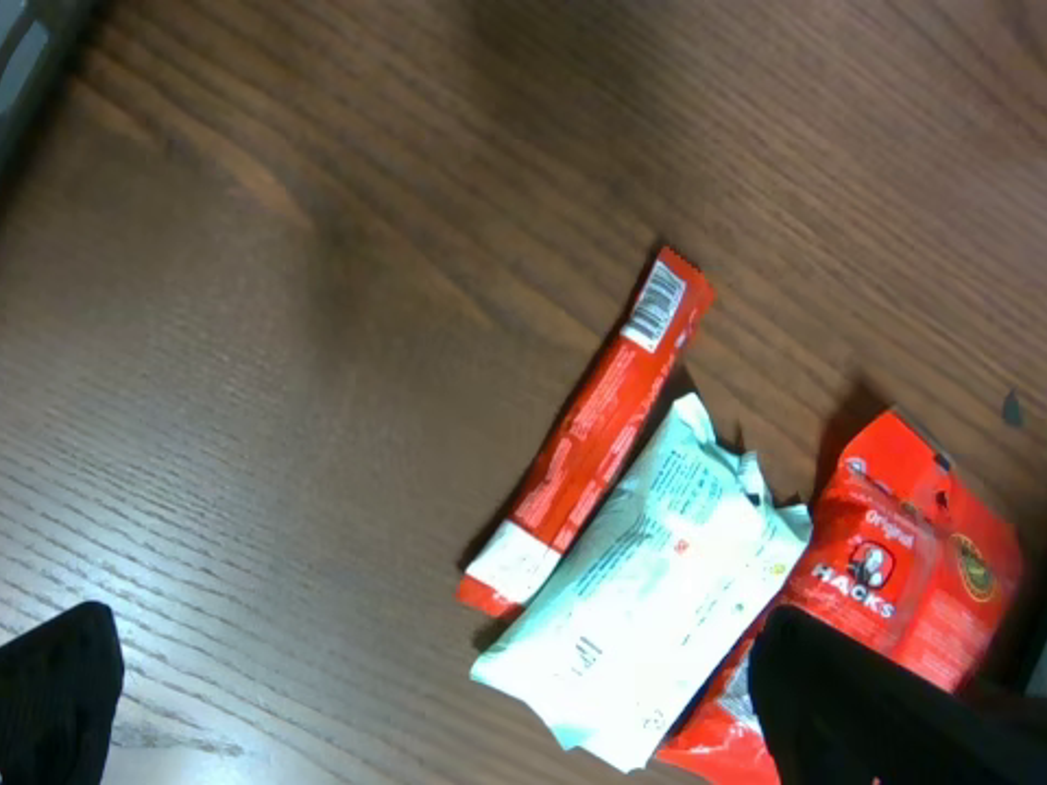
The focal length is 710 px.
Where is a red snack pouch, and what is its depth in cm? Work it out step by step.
Position in the image: (587, 448)
Endpoints: (488, 611), (694, 270)
Size in pixels = sqrt((694 - 488)**2 + (611 - 270)**2) = 398 px
Real size ~ 15.4 cm
Distance = focal length * real size / size in pixels = 710 * 15.4 / 398 = 27.5 cm
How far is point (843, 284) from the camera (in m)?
0.296
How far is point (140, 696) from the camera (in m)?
0.252
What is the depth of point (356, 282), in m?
0.259
